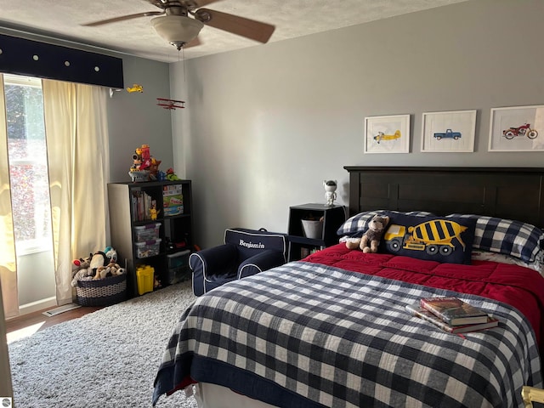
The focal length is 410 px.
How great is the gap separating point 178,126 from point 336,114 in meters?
2.04

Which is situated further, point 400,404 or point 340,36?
point 340,36

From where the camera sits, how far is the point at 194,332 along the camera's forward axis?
2.10m

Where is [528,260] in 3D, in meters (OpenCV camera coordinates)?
(1.55, 0.34, 2.46)

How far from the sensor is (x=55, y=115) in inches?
147

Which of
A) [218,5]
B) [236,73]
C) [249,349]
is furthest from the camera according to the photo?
[236,73]

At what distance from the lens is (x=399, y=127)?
334 centimetres

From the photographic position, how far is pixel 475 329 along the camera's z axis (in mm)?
1626

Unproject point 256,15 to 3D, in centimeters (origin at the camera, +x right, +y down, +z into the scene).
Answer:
(-12, -144, 311)

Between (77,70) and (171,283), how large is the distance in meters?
2.29

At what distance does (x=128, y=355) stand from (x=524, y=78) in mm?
3361

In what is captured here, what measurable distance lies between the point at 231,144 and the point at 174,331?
104 inches

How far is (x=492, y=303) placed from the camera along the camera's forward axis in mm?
1879

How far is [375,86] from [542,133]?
1284 millimetres

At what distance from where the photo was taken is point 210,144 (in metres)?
4.59

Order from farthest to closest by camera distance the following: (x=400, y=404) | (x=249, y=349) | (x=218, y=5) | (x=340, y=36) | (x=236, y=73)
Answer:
1. (x=236, y=73)
2. (x=340, y=36)
3. (x=218, y=5)
4. (x=249, y=349)
5. (x=400, y=404)

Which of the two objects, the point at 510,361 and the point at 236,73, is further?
the point at 236,73

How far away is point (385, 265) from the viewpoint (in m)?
2.54

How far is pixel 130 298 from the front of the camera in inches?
157

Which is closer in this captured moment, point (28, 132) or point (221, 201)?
point (28, 132)

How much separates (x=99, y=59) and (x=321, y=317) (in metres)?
3.39

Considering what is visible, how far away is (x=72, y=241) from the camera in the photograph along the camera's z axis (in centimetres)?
396

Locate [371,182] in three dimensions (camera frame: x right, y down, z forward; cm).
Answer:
(84, -18, 345)
